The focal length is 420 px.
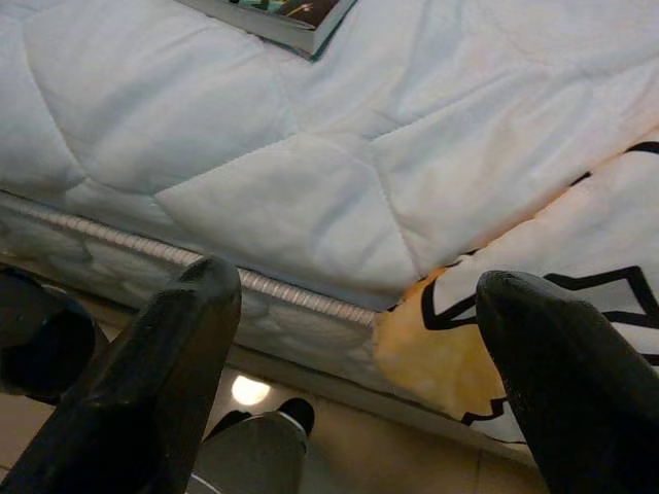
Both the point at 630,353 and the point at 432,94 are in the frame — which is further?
the point at 432,94

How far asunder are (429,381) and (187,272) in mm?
162

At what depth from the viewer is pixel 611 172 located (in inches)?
6.66

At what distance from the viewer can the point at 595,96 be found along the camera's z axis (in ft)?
0.631

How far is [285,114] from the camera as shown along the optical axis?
0.201 m

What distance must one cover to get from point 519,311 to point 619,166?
12.7 centimetres

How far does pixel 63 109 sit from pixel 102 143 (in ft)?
0.087

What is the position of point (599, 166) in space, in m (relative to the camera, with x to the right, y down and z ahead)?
(0.114, -0.031, 0.174)

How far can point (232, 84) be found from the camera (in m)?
0.203

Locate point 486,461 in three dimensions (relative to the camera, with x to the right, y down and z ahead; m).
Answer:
(0.252, 0.349, 0.655)

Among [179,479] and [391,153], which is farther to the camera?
[391,153]

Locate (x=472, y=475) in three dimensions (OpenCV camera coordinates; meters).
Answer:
(0.227, 0.368, 0.649)

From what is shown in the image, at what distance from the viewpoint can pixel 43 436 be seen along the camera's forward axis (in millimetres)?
55

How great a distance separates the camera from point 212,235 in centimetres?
22.5

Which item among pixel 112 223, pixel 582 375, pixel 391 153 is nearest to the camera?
pixel 582 375

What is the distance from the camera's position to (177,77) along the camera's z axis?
204 millimetres

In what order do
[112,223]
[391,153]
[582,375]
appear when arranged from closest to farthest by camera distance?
[582,375]
[391,153]
[112,223]

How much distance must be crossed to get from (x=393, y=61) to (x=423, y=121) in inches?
1.34

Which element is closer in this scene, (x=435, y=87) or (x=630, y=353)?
(x=630, y=353)

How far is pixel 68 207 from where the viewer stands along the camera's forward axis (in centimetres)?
24.6

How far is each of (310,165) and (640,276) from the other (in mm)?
148

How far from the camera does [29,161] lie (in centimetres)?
22.7

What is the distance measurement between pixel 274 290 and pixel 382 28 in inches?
6.01
